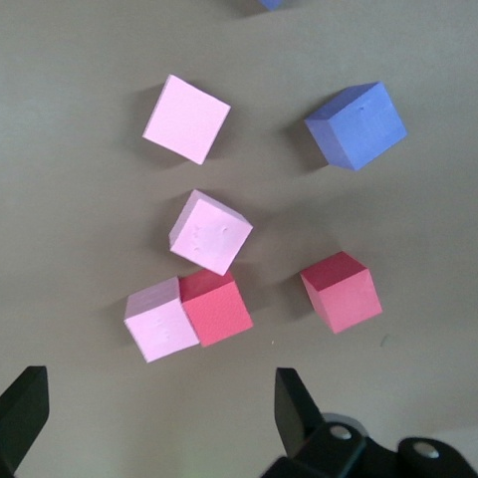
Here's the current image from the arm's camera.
**Question:** After a horizontal flip of the picture, would the purple block at (358,124) sit further to the left or right than the pink block at (187,117)?
**Answer:** left

**Question:** If something is placed just right of the pink block at (187,117) in the picture, is it on the side of the pink block at (187,117) that faces the purple block at (358,124)?
**Answer:** yes

**Question:** Printing this photo line by line beginning at the top, would the pink block at (187,117) start printing earlier than the pink cube at (209,233)?
**Answer:** yes

